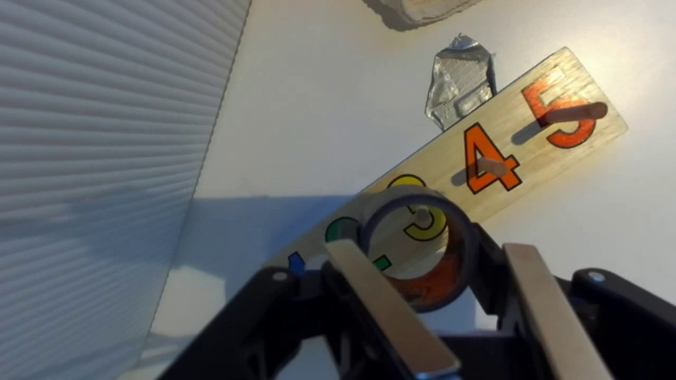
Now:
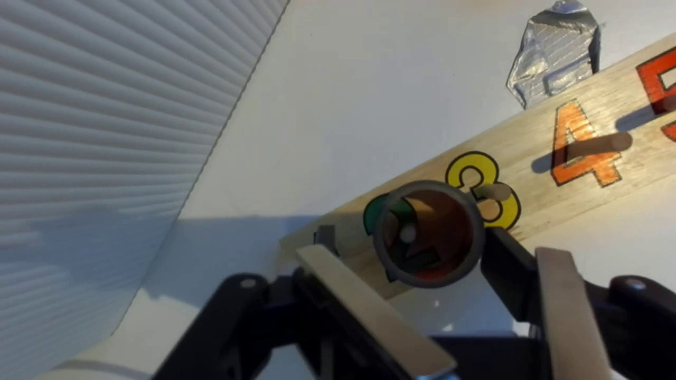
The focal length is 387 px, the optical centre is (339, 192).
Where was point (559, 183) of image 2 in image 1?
[474, 192]
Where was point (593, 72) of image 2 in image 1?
[492, 94]
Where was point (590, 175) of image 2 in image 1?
[498, 182]
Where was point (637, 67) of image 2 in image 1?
[522, 91]
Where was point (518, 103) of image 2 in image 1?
[437, 126]
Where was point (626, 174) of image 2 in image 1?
[525, 178]
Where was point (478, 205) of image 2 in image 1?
[414, 217]
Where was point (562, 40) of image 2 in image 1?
[464, 70]
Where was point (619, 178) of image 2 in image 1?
[520, 182]
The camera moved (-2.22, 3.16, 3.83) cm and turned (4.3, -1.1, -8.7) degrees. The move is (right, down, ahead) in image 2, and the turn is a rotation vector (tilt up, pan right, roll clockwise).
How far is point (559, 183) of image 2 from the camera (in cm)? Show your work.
Same point in image 1: (474, 192)
Lens distortion: small
With the camera's turn undone = (474, 192) rotated by (-4.3, 1.1, 8.7) degrees = (479, 242)
Parallax in x = 479 - 559 = -80 px
Pixels from centre = 479 - 339 = 140 px
Depth = (focal length * move right - pixels from centre * move ahead) / parallax = (387 * (-2.22) - 140 * 3.83) / (-80) = (-859.14 - 536.2) / (-80) = -1395.34 / (-80) = 17.4 cm
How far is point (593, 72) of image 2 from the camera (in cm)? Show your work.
Same point in image 1: (492, 94)
Lens distortion: small
With the camera's turn undone = (492, 94) rotated by (-4.3, 1.1, 8.7) degrees = (509, 148)
Parallax in x = 509 - 593 = -84 px
Pixels from centre = 509 - 339 = 170 px
Depth = (focal length * move right - pixels from centre * move ahead) / parallax = (387 * (-2.22) - 170 * 3.83) / (-84) = (-859.14 - 651.1) / (-84) = -1510.24 / (-84) = 18.0 cm
